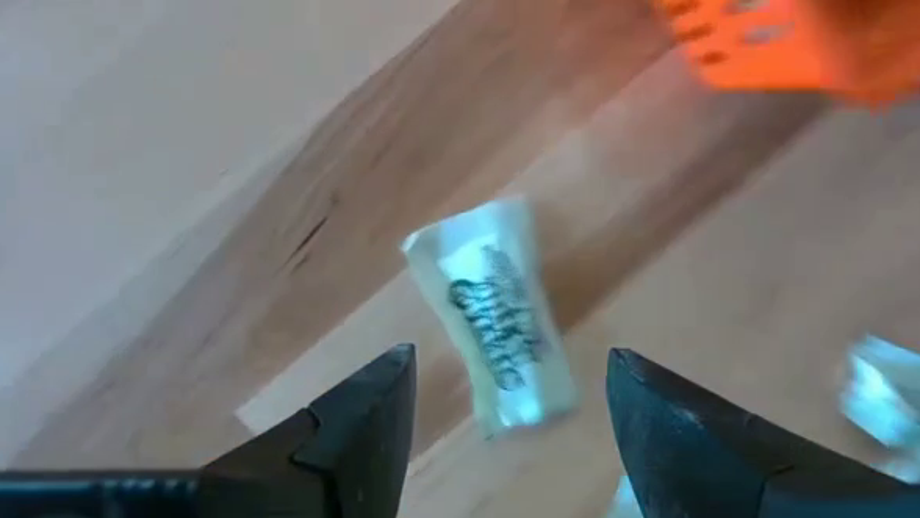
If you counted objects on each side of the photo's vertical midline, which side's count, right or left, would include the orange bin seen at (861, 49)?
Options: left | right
right
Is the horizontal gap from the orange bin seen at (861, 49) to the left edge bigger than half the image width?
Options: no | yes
yes
